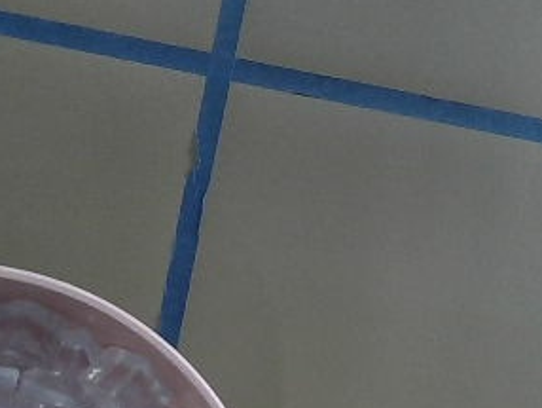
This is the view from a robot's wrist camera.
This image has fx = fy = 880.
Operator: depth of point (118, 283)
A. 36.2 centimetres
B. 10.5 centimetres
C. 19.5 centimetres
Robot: A.
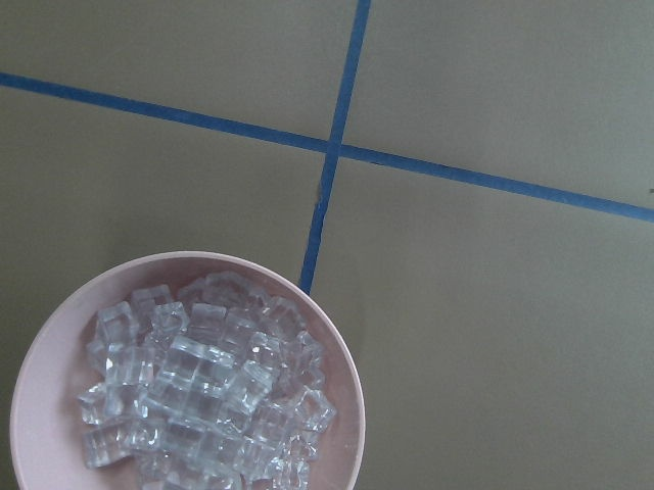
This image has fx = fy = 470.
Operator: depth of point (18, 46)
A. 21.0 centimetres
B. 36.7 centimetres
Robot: B.
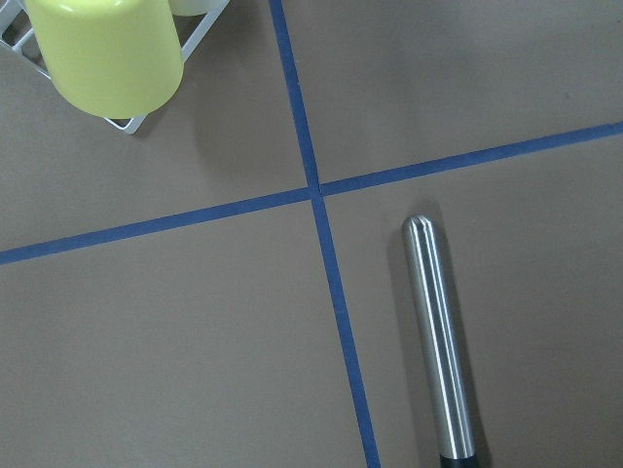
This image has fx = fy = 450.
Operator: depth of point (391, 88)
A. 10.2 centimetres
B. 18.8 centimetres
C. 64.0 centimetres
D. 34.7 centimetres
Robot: D.
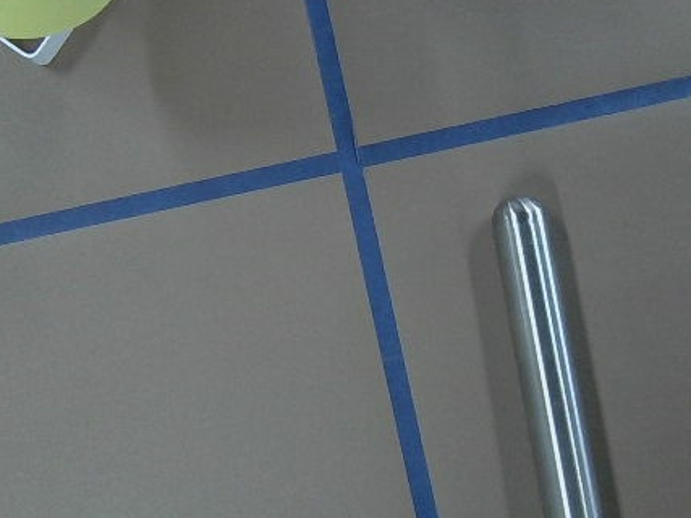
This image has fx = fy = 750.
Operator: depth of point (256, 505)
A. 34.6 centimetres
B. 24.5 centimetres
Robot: A.
